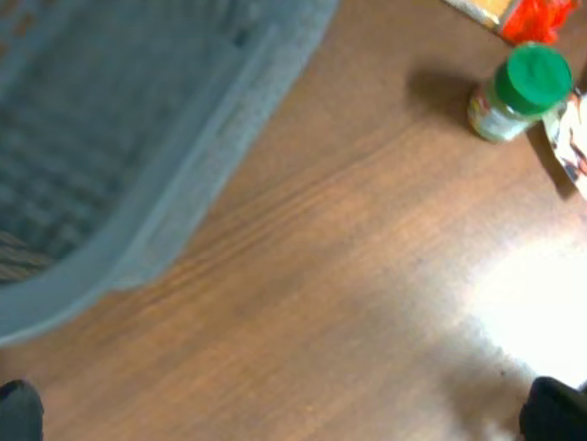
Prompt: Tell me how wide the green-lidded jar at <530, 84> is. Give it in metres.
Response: 0.061 m

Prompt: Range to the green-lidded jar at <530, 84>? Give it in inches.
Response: 16.8 in

